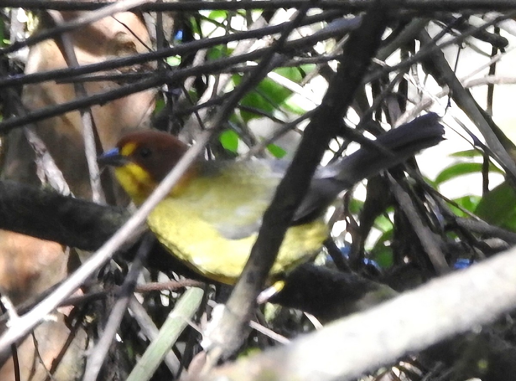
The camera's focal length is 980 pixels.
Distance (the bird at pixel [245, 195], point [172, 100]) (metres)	0.076
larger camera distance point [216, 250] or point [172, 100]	point [172, 100]
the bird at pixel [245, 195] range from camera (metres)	0.475
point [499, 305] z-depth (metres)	0.246
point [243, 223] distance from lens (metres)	0.458
